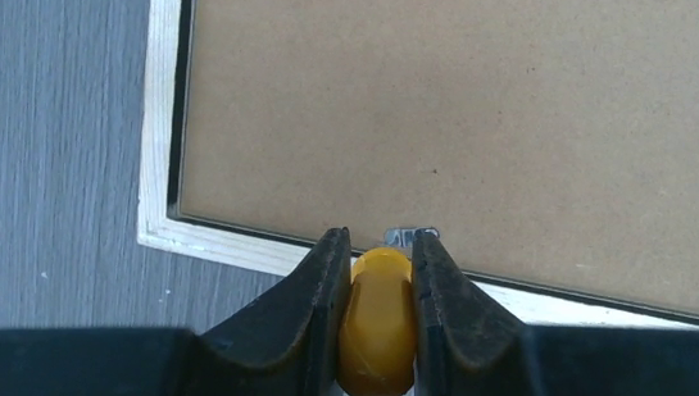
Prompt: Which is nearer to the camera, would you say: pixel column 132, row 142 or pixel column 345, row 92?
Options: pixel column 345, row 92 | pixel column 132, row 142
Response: pixel column 345, row 92

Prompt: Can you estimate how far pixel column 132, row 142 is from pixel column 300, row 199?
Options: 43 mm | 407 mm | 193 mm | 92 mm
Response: 92 mm

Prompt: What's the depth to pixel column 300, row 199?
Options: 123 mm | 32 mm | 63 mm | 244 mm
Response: 244 mm

